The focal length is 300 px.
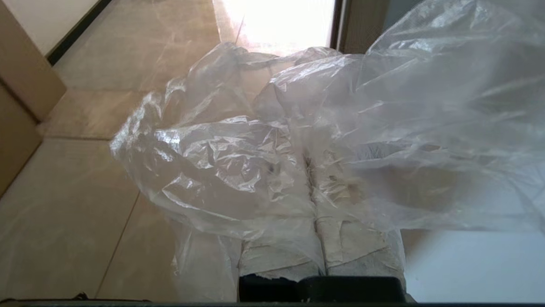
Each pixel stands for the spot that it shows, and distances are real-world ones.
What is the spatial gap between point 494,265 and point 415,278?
0.782 feet

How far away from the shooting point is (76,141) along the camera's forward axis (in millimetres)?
1003

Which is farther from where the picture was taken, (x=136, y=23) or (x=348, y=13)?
(x=136, y=23)

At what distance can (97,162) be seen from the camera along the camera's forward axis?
3.101 feet

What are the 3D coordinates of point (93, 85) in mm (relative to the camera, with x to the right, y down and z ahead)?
(-704, -267, 1187)

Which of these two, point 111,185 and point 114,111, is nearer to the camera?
point 111,185

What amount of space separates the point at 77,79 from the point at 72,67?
0.327ft

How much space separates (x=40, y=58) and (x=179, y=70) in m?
0.463

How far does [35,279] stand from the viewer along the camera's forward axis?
0.727 metres

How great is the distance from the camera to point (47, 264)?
749 mm

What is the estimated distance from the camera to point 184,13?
5.018ft

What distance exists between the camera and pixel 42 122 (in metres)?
1.059

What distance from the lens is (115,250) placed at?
0.766 metres

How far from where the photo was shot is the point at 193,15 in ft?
4.986

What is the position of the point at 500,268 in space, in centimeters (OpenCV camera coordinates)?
(25.5, 12.8, 33.1)

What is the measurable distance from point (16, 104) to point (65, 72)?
384 mm

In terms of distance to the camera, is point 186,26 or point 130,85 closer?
point 130,85
